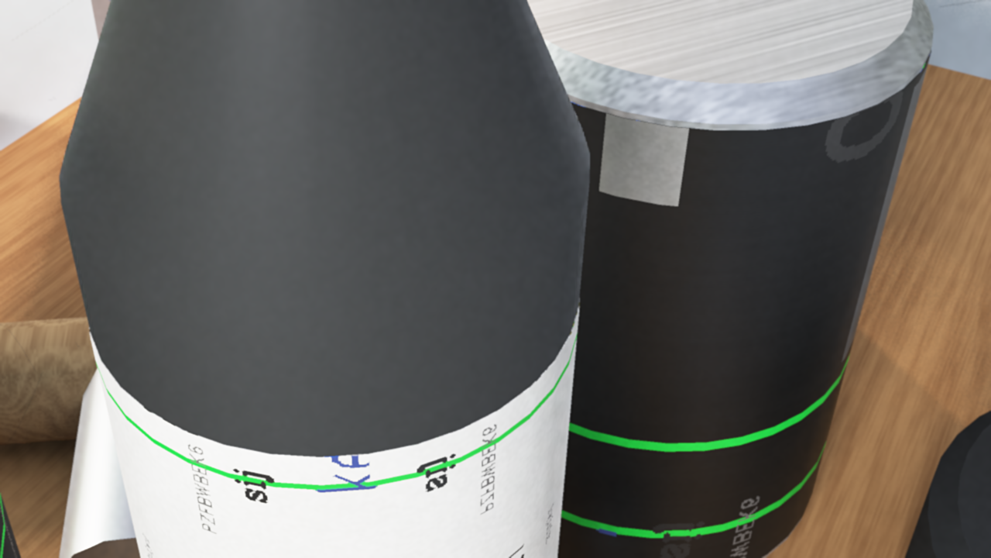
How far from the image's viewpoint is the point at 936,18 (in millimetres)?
430

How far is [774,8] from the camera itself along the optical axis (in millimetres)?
196

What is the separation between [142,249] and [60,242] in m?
0.218

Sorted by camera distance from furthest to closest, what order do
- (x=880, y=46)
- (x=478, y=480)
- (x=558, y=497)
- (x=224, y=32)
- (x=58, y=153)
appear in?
1. (x=58, y=153)
2. (x=880, y=46)
3. (x=558, y=497)
4. (x=478, y=480)
5. (x=224, y=32)

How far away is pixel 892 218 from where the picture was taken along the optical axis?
1.123 ft

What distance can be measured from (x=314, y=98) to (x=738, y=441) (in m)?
0.129

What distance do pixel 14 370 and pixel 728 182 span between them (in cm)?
15.0

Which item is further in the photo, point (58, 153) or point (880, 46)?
point (58, 153)

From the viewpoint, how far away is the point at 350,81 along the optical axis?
0.113 m

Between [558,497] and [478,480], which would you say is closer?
[478,480]

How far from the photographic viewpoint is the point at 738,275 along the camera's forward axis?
0.641ft

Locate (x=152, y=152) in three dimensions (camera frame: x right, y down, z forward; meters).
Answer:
(-0.031, -0.011, 0.118)

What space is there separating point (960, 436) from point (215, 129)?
0.555 feet

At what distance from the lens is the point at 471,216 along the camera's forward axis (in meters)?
0.121

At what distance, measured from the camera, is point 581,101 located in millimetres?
182

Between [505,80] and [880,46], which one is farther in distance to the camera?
[880,46]

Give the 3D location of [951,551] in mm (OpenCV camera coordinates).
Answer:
(75, 45, 215)

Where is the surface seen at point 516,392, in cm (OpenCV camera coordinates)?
(0.2, 1.2, 13.6)

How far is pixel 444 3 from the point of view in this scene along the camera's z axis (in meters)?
0.116

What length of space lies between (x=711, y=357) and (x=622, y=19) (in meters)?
0.055

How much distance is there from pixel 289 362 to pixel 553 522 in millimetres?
55

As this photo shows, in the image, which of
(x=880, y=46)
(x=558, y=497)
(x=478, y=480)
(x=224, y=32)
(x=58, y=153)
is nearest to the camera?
(x=224, y=32)

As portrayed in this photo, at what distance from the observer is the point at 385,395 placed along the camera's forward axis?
126 mm
